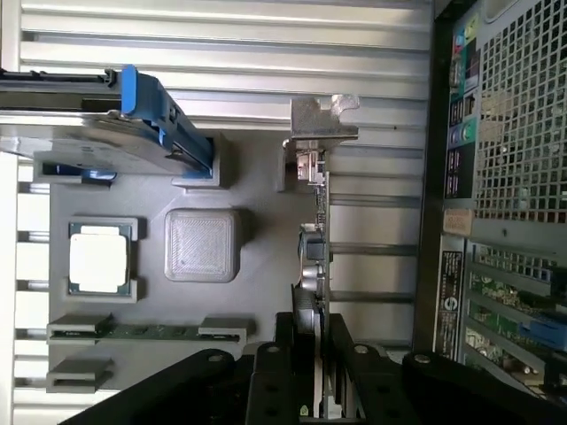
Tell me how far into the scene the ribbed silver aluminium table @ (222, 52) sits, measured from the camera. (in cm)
The camera is 27.7 cm from the ribbed silver aluminium table @ (222, 52).
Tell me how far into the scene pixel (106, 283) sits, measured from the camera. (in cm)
The camera is 26.1 cm from pixel (106, 283).
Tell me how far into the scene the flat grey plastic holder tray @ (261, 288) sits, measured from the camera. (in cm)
The camera is 27.5 cm from the flat grey plastic holder tray @ (261, 288).
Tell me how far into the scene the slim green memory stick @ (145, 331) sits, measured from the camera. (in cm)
The camera is 26.7 cm from the slim green memory stick @ (145, 331).
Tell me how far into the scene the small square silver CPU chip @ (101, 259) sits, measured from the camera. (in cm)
The camera is 25.9 cm from the small square silver CPU chip @ (101, 259).
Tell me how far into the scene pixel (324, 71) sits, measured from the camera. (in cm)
The camera is 27.7 cm from pixel (324, 71).
